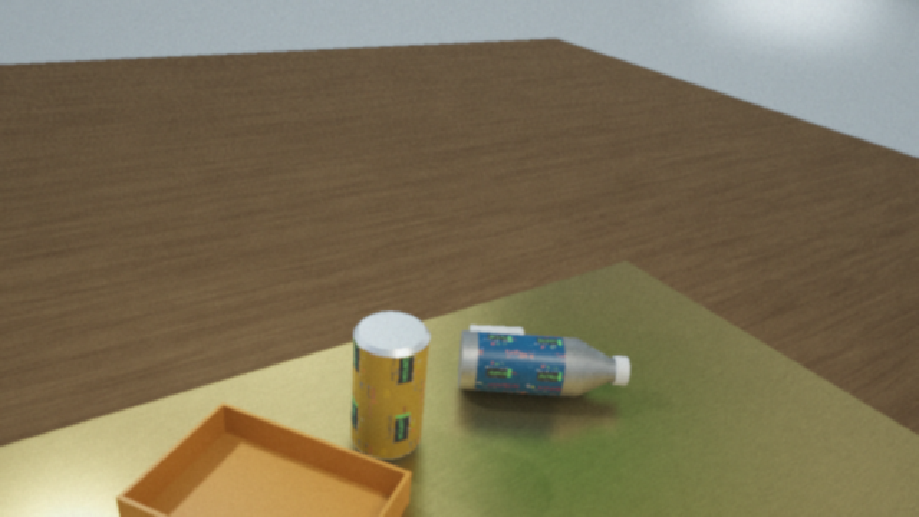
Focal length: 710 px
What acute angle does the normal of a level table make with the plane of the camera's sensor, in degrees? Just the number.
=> 28
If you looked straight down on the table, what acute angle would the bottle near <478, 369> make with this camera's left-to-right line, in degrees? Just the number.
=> 1
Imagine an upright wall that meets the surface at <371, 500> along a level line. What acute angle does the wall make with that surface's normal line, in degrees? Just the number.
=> 0
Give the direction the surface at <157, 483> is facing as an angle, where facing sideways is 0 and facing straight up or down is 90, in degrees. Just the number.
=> 1
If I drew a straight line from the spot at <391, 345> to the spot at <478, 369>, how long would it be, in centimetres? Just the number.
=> 14
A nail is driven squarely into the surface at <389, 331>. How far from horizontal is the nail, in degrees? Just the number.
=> 90
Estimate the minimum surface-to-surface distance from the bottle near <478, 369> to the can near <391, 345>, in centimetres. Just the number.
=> 6
